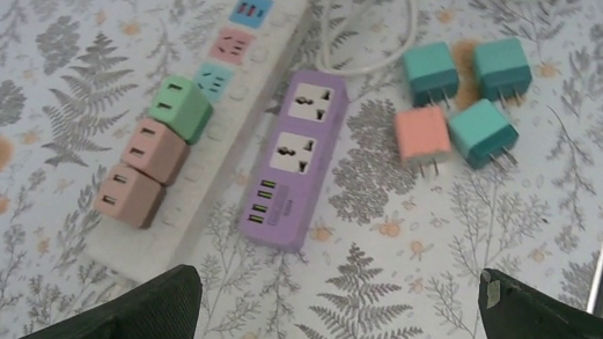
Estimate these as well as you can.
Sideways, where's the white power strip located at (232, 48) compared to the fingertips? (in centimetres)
left by 10.1
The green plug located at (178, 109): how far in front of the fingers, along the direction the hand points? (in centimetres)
21.6
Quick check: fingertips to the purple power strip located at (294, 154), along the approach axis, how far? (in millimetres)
210
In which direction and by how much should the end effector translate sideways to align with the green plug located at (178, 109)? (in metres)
left by 0.127
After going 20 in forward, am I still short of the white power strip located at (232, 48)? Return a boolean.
false
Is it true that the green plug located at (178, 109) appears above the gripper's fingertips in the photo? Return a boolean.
true
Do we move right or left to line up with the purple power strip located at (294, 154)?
left
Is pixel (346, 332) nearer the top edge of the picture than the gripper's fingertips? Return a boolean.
false
